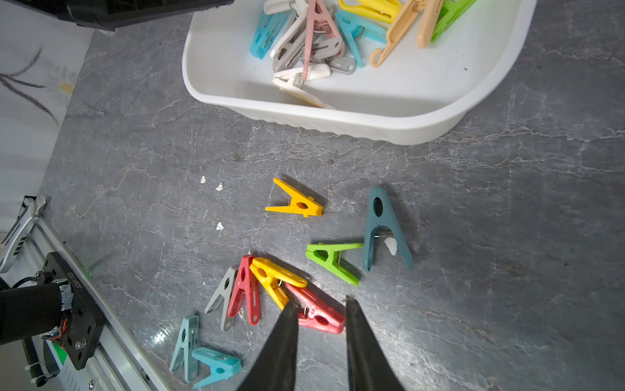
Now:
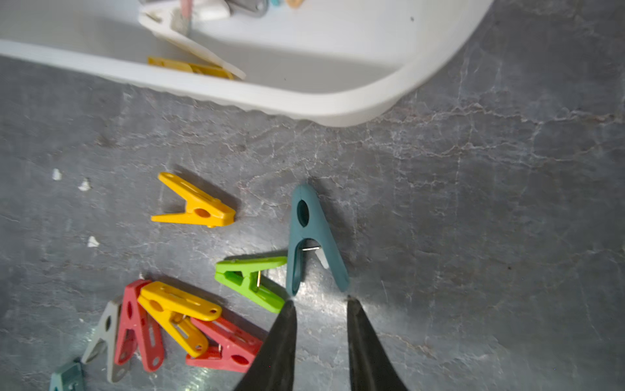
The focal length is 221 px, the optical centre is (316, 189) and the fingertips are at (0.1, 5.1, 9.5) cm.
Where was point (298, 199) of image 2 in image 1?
[374, 197]
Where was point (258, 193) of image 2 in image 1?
[341, 194]
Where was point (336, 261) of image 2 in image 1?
[403, 248]
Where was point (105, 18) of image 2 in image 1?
[249, 82]
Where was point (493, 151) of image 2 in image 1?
[542, 164]
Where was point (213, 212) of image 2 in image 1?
[310, 205]
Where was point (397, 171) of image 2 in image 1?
[455, 179]
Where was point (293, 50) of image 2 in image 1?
[374, 94]
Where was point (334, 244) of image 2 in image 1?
[402, 234]
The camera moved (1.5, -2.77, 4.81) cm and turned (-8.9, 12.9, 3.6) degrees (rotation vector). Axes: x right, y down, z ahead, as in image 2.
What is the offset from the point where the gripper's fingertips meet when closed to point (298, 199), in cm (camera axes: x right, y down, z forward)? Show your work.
Match in image 1: (374, 197)
Lens distortion: small
Without the rotation = (374, 197) rotated by (8.9, -12.9, -3.6) degrees = (322, 161)
Parallax in y = 161 - 199 = -38 px
Pixels from centre = 161 - 189 = -28 px
Depth = (focal length * move down - pixels from centre * move ahead) / parallax = (221 * (-2.77) - (-28) * 4.81) / (-38) = (-612.17 - (-134.68)) / (-38) = -477.49 / (-38) = 12.6 cm
Right of the camera = (x - centre x) * depth / focal length = (298 - 316) * 12.6 / 221 = -1.0 cm
Down from the camera = (y - centre y) * depth / focal length = (199 - 189) * 12.6 / 221 = 0.6 cm
From the fingertips = (right, down, depth) - fingertips = (-1.0, 0.6, 12.6) - (0.1, 5.1, 9.5) = (-1.1, -4.5, 3.1) cm
Between the fingers? no
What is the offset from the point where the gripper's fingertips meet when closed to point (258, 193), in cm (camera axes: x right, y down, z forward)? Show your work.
Match in image 1: (341, 194)
Lens distortion: small
Without the rotation = (341, 194) rotated by (8.9, -12.9, -3.6) degrees = (290, 159)
Parallax in y = 159 - 193 = -34 px
Pixels from centre = 159 - 189 = -30 px
Depth = (focal length * move down - pixels from centre * move ahead) / parallax = (221 * (-2.77) - (-30) * 4.81) / (-34) = (-612.17 - (-144.3)) / (-34) = -467.87 / (-34) = 13.8 cm
Right of the camera = (x - centre x) * depth / focal length = (258 - 316) * 13.8 / 221 = -3.6 cm
Down from the camera = (y - centre y) * depth / focal length = (193 - 189) * 13.8 / 221 = 0.2 cm
From the fingertips = (right, down, depth) - fingertips = (-3.6, 0.2, 13.8) - (0.1, 5.1, 9.5) = (-3.7, -4.9, 4.3) cm
Between the fingers? no
